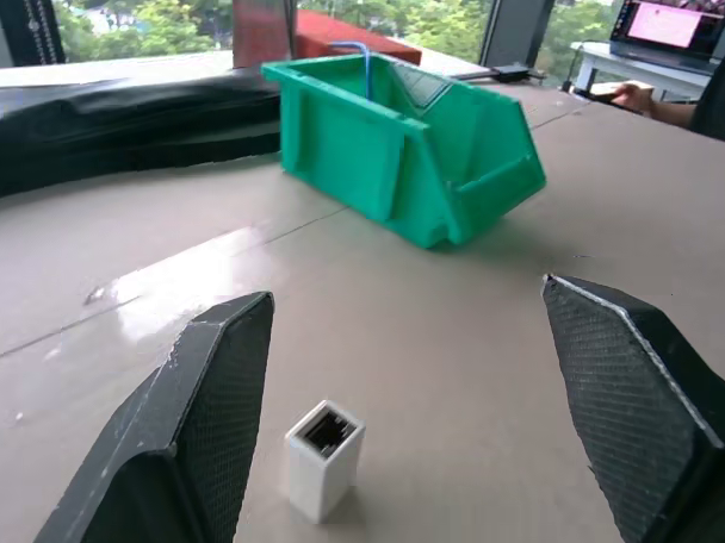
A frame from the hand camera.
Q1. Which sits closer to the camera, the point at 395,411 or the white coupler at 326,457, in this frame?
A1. The white coupler at 326,457.

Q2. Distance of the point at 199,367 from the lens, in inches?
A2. About 2.7in.

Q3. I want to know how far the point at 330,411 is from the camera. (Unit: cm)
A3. About 15.4cm.

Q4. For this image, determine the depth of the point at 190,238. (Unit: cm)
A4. About 28.8cm.

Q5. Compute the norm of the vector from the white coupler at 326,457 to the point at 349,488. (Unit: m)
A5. About 0.035m.

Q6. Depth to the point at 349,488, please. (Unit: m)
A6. About 0.168m.

